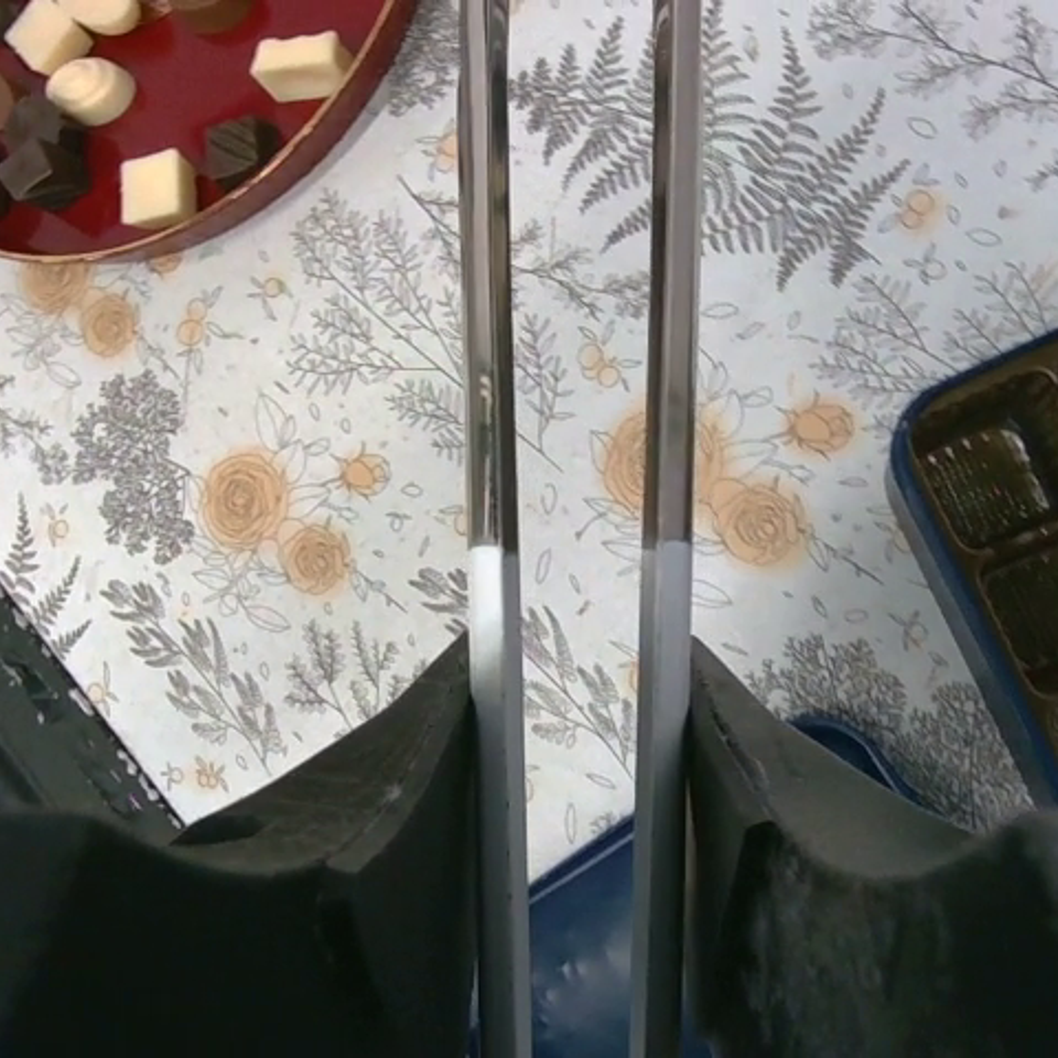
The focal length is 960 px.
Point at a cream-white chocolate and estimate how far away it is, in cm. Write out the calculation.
Position in the image: (300, 65)
Edges: (252, 73), (351, 62)
Size in pixels = sqrt((351 - 252)**2 + (73 - 62)**2) = 100 px
Real size ~ 4.0 cm
Distance = focal length * real size / size in pixels = 960 * 4.0 / 100 = 38.4 cm
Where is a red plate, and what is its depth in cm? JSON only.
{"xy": [197, 89], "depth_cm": 40.3}
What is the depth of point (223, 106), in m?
0.399
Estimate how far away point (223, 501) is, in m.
0.386
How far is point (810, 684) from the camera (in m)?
0.319
